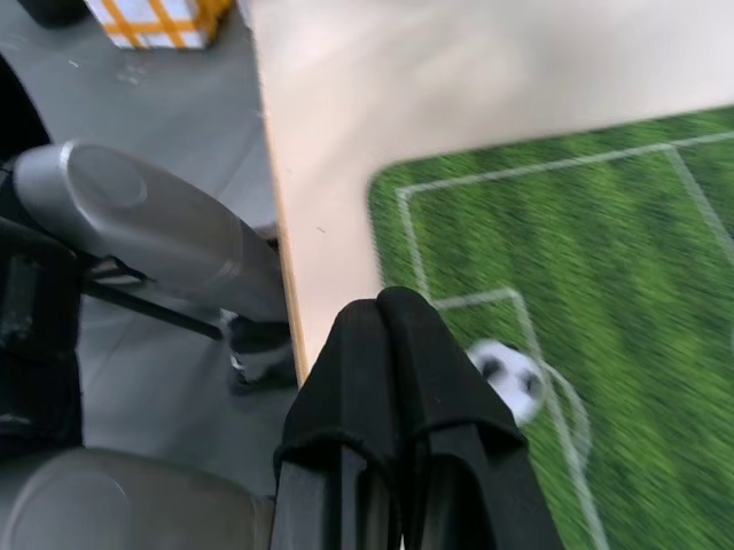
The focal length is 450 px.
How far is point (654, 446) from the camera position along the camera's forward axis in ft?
0.423

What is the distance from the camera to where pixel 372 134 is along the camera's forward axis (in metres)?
0.193

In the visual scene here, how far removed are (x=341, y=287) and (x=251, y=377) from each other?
666mm

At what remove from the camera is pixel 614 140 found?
0.583 feet

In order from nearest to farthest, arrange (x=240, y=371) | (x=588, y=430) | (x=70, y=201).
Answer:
(x=588, y=430), (x=70, y=201), (x=240, y=371)

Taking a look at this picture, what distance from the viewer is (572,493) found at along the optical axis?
0.414ft

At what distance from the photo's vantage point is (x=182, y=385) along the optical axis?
82.5 centimetres

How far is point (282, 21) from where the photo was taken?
237 millimetres

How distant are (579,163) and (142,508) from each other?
0.936 feet

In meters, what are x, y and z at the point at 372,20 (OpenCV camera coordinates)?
(0.006, -0.130, 0.230)

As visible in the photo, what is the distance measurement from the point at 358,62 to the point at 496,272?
4.97 inches

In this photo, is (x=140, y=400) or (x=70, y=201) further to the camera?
(x=140, y=400)

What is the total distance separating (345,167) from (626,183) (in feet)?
0.353

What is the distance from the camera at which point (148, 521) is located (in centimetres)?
25.6

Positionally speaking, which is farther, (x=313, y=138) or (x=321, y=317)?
(x=313, y=138)

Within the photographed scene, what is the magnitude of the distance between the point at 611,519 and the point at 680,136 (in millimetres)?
143

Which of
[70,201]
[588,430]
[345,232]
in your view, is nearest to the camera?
[588,430]

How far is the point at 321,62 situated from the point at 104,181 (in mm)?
219

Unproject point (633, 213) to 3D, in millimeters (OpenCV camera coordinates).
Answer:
(99, -22, 162)

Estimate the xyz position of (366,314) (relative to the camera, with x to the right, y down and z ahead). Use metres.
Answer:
(0.001, 0.008, 0.085)

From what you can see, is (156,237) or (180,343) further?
(180,343)

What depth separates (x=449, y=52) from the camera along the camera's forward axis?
213mm

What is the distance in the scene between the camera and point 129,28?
3.684 ft
